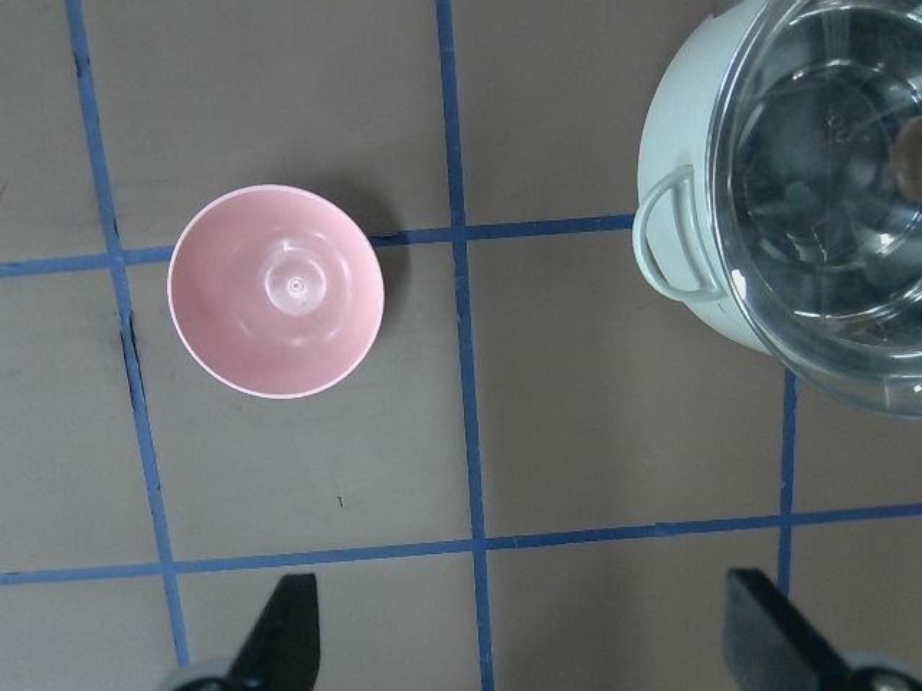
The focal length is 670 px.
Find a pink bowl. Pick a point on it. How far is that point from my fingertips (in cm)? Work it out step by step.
Where the fingertips would meet: at (516, 586), depth ≈ 16.0 cm
Pink bowl: at (274, 281), depth ≈ 46.2 cm
Forward = object depth − fingertip depth = 46.2 − 16.0 = 30.2 cm
Right of the fingertips ≈ -14.5 cm
Down from the fingertips ≈ -10.2 cm
Total distance = √(forward² + right² + down²) = √(30.2² + (-14.5)² + (-10.2)²) = 35.0 cm
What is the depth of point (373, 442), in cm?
49.6
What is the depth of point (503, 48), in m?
0.443
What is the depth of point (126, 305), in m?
0.471
